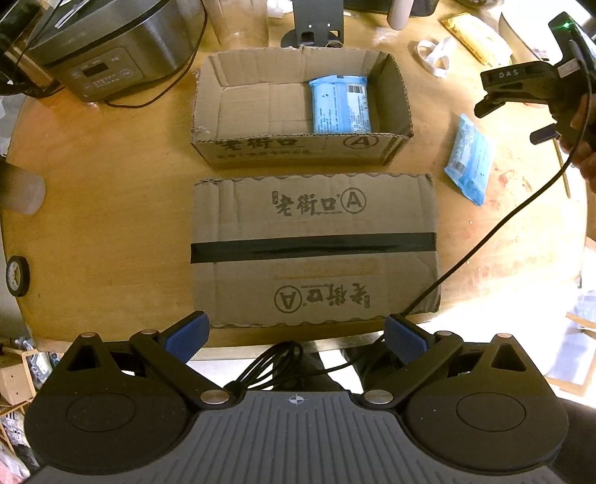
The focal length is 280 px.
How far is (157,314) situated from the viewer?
0.309m

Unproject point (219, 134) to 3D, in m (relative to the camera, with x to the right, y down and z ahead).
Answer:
(-0.103, -0.170, 0.301)

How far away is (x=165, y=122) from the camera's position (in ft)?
0.988

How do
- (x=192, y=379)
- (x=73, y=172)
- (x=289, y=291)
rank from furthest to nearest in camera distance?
(x=73, y=172), (x=289, y=291), (x=192, y=379)

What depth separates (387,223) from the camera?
238 mm

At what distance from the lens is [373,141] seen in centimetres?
25.3

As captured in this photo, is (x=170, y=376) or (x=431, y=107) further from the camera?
(x=431, y=107)

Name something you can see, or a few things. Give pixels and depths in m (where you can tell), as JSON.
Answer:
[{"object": "open cardboard box", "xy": [209, 112], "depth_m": 0.271}, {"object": "cooker", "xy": [108, 48]}, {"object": "loose pack", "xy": [471, 160], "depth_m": 0.305}, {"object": "flat taped cardboard lid", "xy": [313, 250], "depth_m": 0.235}]

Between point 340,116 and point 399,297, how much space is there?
217mm

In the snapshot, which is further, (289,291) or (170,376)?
(289,291)

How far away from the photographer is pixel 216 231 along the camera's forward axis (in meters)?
0.230

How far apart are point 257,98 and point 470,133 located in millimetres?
292

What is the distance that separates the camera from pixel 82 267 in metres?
0.300

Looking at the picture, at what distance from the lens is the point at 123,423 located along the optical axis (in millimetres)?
49

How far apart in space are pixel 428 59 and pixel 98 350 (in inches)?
19.62

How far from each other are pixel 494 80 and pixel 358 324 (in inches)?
12.42

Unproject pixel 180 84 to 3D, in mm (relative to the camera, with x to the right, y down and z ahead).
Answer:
(-174, -267, 299)

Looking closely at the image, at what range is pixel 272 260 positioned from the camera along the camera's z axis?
233mm
